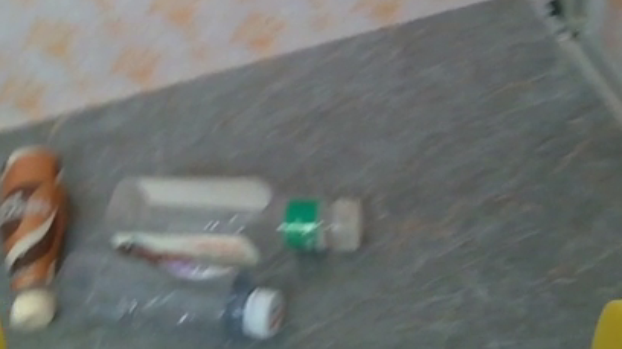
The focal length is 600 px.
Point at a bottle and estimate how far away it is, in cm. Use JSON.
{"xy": [234, 208], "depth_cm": 47.1}
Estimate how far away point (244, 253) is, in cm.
45.8
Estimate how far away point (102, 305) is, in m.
0.478
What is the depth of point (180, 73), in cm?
69.1
